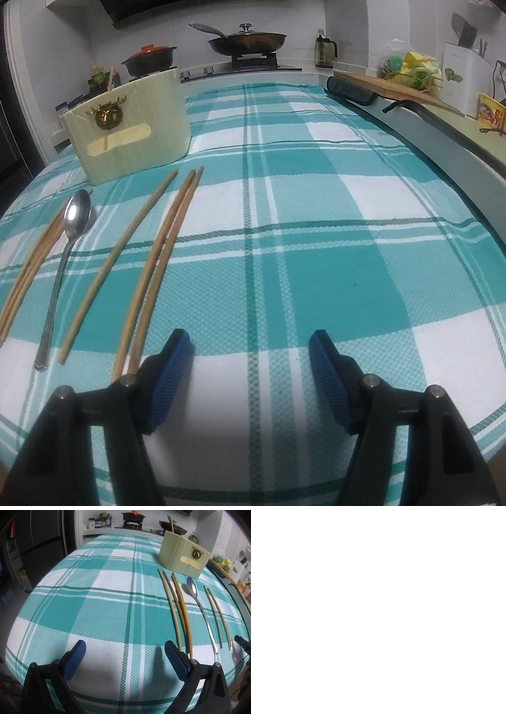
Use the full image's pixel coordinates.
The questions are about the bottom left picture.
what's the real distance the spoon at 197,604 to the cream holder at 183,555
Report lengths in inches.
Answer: approx. 6.1 in
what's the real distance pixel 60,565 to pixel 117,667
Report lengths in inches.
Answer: approx. 12.9 in
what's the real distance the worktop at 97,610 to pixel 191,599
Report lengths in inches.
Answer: approx. 8.3 in
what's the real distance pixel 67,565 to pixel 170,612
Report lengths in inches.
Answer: approx. 12.0 in
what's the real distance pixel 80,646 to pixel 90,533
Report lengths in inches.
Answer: approx. 33.4 in
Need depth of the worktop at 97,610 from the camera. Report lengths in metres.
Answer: approx. 0.149 m
